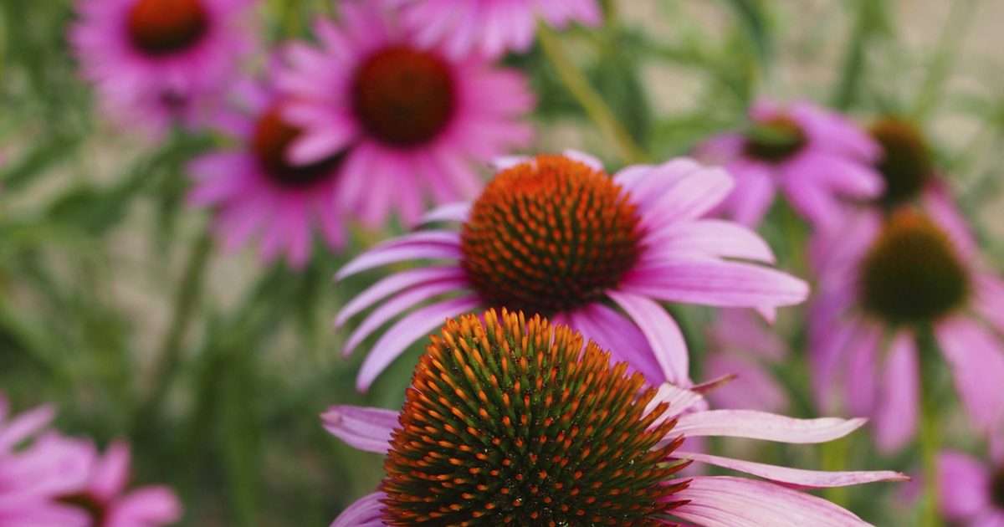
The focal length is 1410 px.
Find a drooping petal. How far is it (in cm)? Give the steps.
Pixel: (795, 473)
Edges: (673, 457), (908, 478)
Span in pixels = sqrt((908 - 673)^2 + (478 - 457)^2) = 236 px
Real span: about 3.8 cm
Depth = focal length * real span / span in pixels = 1410 * 3.8 / 236 = 22.7 cm
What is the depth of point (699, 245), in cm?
27.2
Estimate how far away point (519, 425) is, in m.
0.238
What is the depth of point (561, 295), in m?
0.288
